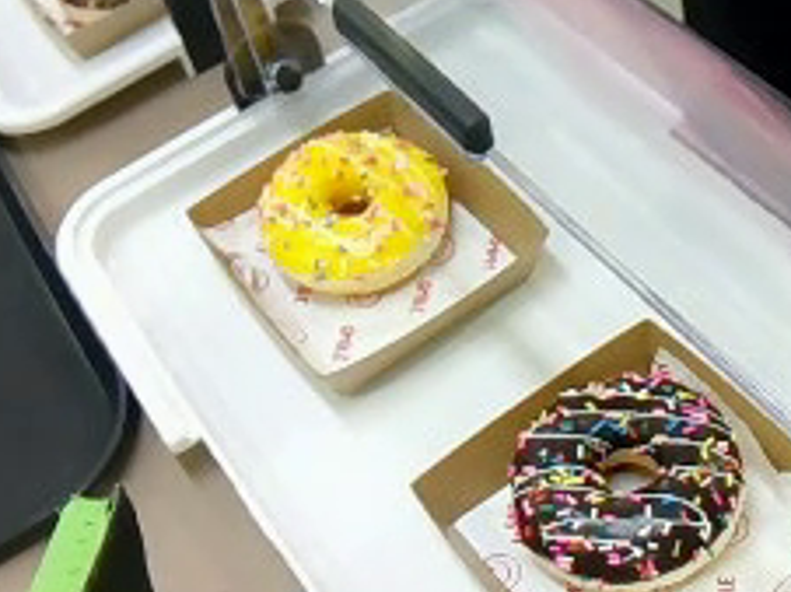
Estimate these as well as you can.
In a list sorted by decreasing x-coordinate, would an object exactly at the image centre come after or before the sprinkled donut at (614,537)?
after
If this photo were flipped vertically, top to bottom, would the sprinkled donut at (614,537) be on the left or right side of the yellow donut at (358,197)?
right
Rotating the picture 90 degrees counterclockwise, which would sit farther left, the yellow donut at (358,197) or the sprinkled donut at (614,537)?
the yellow donut
